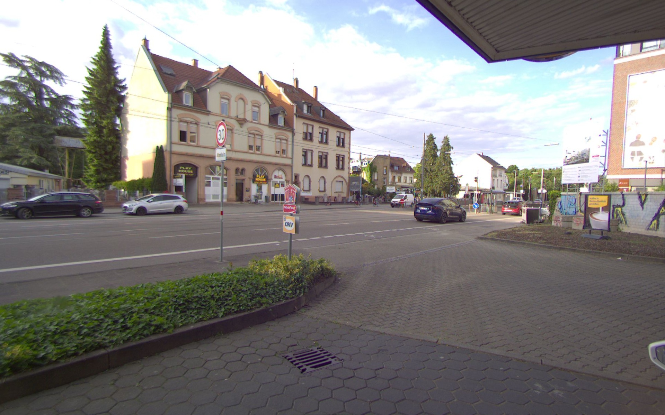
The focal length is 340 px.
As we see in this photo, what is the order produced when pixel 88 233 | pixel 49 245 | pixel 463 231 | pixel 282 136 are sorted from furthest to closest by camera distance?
pixel 282 136, pixel 463 231, pixel 88 233, pixel 49 245

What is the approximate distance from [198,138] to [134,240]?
85.7 feet

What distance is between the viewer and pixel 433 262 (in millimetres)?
8704

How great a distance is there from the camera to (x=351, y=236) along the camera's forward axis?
13937 millimetres

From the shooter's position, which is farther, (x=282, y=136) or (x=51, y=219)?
(x=282, y=136)

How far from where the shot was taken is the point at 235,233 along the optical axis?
44.1 ft

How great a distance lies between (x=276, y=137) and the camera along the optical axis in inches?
1687

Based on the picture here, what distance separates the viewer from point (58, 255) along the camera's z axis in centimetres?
865

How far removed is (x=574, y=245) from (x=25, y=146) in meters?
74.0

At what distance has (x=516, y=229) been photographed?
1427cm

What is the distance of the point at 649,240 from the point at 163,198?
26.7m

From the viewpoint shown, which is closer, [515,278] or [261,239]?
[515,278]

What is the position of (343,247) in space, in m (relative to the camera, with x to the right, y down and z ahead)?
(0.26, 1.17, 11.04)

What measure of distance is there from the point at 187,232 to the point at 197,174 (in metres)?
23.8

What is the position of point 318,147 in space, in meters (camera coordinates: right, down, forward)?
(-2.41, -8.59, 48.50)

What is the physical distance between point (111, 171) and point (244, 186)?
15.9 m

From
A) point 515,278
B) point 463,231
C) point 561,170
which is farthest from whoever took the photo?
point 561,170

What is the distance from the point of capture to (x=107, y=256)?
8.76 m

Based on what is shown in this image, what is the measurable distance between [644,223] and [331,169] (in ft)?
129

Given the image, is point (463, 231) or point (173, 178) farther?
point (173, 178)

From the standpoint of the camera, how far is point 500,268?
7847 mm

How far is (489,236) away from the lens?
13.4 m

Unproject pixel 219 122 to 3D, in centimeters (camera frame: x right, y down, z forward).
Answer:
(-281, -204, 825)
